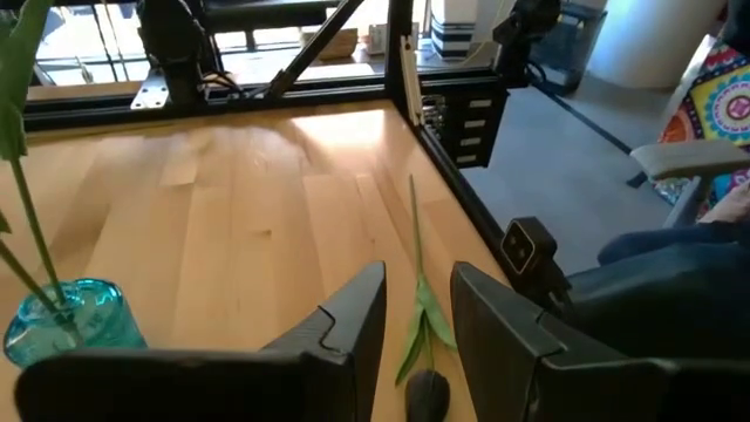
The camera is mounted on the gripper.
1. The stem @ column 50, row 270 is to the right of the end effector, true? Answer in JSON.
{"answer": false}
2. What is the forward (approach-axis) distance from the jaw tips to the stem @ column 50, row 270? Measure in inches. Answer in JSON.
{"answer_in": 5.4}
